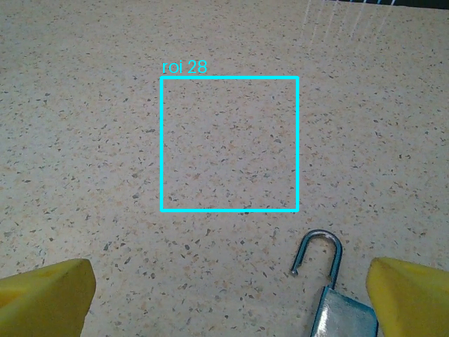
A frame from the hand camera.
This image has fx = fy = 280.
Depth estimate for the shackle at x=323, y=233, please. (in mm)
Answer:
169
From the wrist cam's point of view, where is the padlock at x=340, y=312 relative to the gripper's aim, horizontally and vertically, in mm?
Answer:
right by 59 / down by 58
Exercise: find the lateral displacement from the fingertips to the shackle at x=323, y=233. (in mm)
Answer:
right by 59
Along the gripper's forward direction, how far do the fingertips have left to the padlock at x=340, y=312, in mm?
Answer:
28
